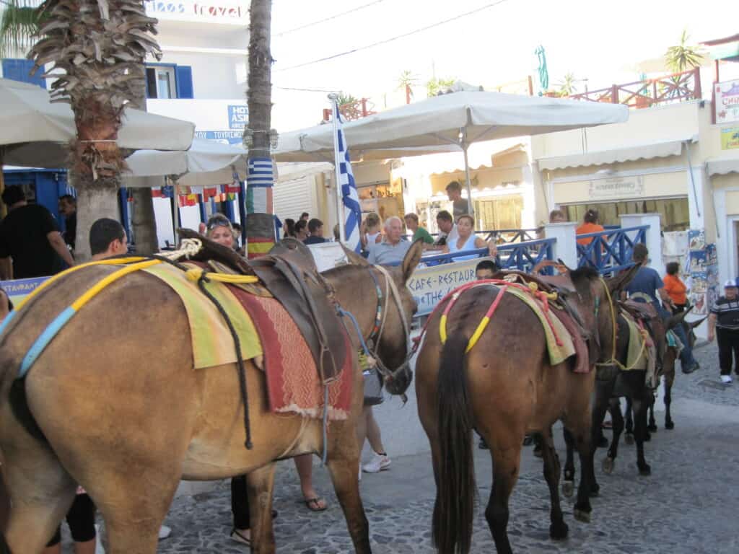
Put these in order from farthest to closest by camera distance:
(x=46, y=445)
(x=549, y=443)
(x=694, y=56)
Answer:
(x=694, y=56), (x=549, y=443), (x=46, y=445)

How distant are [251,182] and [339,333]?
433cm

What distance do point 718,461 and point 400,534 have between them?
12.9 ft

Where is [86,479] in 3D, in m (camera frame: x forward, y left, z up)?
(2.68, 1.04, -0.74)

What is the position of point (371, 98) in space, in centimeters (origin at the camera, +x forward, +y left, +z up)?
(2978, -7, 730)

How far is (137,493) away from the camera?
2.74 metres

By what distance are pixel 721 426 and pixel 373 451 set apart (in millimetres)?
4933

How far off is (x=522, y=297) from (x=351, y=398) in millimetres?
1665

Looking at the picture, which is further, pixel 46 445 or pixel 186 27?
pixel 186 27

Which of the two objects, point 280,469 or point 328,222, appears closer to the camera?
point 280,469

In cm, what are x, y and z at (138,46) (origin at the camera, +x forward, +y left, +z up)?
(642, 204, 203)

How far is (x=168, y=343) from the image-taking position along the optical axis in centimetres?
282

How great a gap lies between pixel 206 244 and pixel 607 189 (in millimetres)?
20273

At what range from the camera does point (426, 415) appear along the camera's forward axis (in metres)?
4.73

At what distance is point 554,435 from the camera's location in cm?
860

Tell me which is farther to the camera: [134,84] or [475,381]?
[134,84]

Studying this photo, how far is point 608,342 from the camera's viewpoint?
19.7 ft

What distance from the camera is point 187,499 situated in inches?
241

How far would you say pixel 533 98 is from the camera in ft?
33.0

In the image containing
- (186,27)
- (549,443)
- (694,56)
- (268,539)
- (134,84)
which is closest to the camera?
(268,539)

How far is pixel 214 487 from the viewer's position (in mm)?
6371

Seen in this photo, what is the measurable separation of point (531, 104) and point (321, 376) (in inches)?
282

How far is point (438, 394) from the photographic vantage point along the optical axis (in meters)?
4.41
